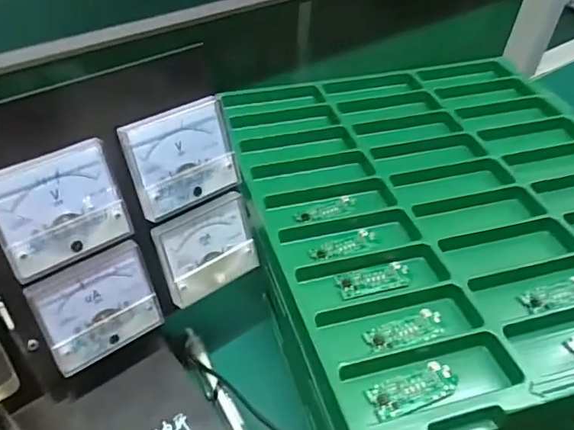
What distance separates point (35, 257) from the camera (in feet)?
0.828

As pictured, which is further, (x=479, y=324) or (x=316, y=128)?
(x=316, y=128)

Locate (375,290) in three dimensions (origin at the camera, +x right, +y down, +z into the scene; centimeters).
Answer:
(6.5, 5.6, 38.1)

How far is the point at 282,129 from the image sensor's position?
1.686 feet

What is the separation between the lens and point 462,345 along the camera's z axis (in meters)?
0.349

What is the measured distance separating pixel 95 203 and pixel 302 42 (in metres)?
0.888

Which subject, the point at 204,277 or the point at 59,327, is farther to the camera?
the point at 204,277

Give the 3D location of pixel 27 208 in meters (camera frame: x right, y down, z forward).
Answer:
(-0.133, -0.003, 0.252)

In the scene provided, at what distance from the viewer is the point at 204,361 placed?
1.235 feet

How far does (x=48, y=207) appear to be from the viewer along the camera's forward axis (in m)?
0.259

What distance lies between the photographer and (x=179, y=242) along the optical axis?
0.315 meters

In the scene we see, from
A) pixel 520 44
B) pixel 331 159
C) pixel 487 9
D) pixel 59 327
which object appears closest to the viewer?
pixel 59 327

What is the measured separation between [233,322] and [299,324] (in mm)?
79

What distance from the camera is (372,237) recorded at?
16.47 inches

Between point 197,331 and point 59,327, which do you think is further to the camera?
point 197,331

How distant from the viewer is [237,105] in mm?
540

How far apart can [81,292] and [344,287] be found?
0.615ft

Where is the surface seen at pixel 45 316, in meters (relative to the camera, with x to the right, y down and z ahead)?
(-0.131, 0.055, 0.270)

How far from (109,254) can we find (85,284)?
21 mm

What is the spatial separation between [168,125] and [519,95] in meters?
0.457

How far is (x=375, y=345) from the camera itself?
0.345 metres

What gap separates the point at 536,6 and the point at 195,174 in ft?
1.932

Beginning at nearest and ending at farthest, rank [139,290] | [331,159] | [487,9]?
[139,290], [331,159], [487,9]
